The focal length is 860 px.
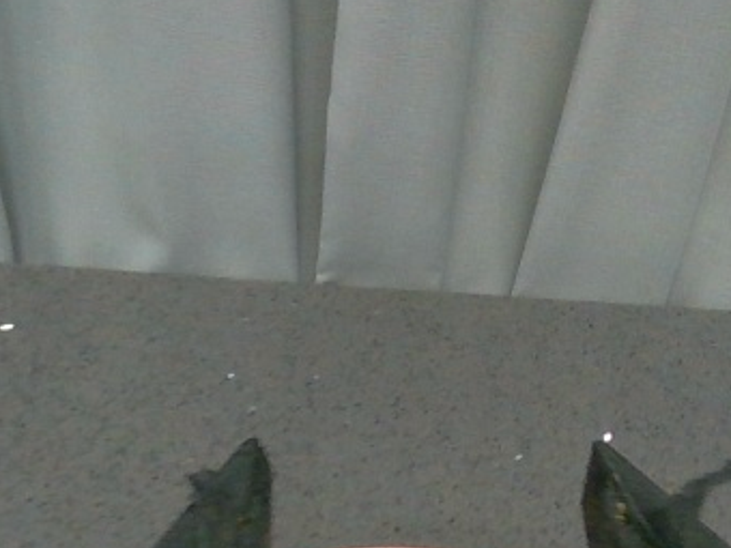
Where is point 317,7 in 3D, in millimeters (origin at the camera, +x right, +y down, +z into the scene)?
(-27, -145, 475)

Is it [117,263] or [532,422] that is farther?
[117,263]

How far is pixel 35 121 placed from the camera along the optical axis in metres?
0.514

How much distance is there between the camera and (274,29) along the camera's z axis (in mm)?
467

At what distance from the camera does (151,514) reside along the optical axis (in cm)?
38.6

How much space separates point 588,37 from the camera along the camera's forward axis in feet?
1.505

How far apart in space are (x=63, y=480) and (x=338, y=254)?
223mm

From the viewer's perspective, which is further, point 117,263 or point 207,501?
point 117,263

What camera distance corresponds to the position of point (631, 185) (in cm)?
51.3

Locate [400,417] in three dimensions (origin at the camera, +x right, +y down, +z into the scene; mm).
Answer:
(19, 77, 455)

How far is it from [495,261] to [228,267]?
0.171 m

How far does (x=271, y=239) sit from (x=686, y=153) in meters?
0.252

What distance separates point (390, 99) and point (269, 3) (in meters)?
0.083

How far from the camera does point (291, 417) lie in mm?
449

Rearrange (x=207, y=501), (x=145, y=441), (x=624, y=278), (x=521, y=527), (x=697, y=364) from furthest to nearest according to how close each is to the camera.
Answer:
1. (x=624, y=278)
2. (x=697, y=364)
3. (x=145, y=441)
4. (x=521, y=527)
5. (x=207, y=501)

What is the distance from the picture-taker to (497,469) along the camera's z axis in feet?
1.402

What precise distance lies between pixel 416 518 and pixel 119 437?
0.507 ft

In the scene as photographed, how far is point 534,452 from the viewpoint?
440mm

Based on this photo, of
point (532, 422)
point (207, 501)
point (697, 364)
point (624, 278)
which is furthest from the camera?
point (624, 278)

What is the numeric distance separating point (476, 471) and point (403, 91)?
0.686ft

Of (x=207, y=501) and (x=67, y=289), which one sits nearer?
(x=207, y=501)

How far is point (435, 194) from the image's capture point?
1.719ft

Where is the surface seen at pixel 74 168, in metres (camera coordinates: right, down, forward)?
(-0.180, -0.065, 0.527)
